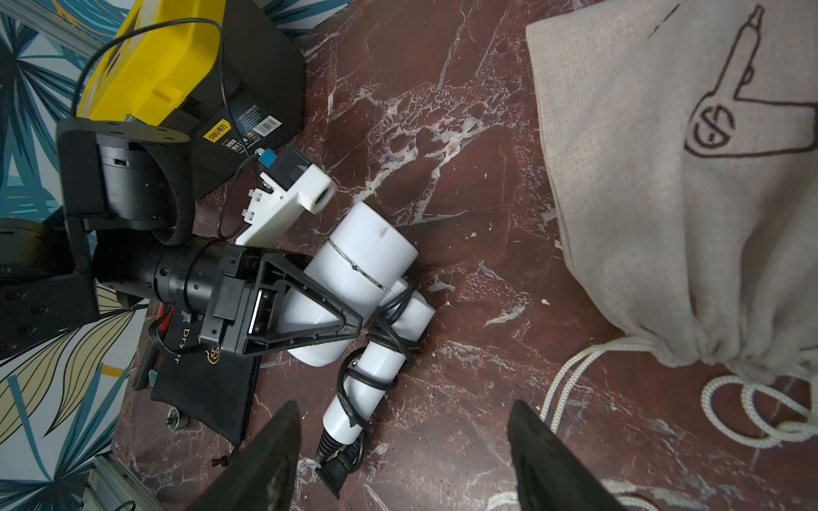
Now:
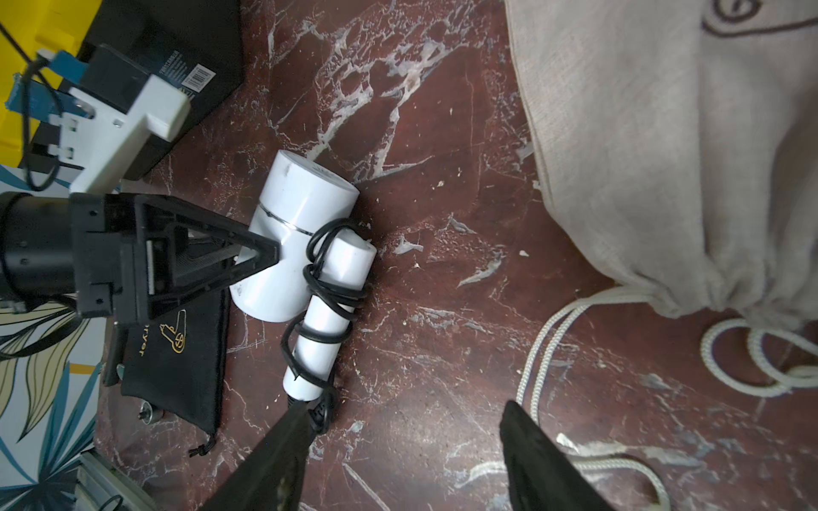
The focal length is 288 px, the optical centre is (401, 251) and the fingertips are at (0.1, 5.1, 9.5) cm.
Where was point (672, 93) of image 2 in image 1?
[663, 196]
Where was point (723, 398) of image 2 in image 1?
[722, 447]
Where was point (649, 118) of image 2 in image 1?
[647, 211]
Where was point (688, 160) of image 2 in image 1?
[676, 245]
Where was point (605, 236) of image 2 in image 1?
[615, 294]
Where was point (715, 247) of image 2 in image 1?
[700, 311]
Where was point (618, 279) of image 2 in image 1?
[626, 330]
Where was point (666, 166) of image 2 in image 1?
[660, 247]
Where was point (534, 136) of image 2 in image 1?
[558, 207]
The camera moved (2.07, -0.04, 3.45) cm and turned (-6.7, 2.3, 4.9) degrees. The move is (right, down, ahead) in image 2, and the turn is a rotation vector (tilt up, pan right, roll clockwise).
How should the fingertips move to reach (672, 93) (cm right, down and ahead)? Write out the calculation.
Same point in image 1: (663, 196)
Lens distortion: small, but non-square pixels can throw off triangulation
Depth by eye ≈ 8.8 cm
Right of the camera ≈ 8.3 cm
Down from the camera ≈ -4.5 cm
From the fingertips = (right, down, depth) - fingertips = (8.3, -4.5, 8.8) - (0.1, 5.1, 9.5) = (8.2, -9.6, -0.7) cm
If I closed now, would that point be between the fingertips? no
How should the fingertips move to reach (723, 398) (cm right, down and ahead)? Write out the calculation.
Same point in image 1: (722, 447)
Lens distortion: small
With the camera's turn undone = (722, 447) rotated by (6.7, -2.3, -4.9) degrees = (691, 370)
Parallax in x = 691 - 723 = -32 px
Pixels from centre = 691 - 401 = 290 px
Depth = (focal length · move right - pixels from centre · move ahead) / parallax = (288 · 2.07 - 290 · 3.45) / (-32) = (596.16 - 1000.5) / (-32) = -404.34 / (-32) = 12.6 cm
Right of the camera ≈ 14.1 cm
Down from the camera ≈ 6.0 cm
From the fingertips = (right, down, depth) - fingertips = (14.1, 6.0, 12.6) - (0.1, 5.1, 9.5) = (14.0, 0.9, 3.1) cm
If I closed now, would that point be between the fingertips? no
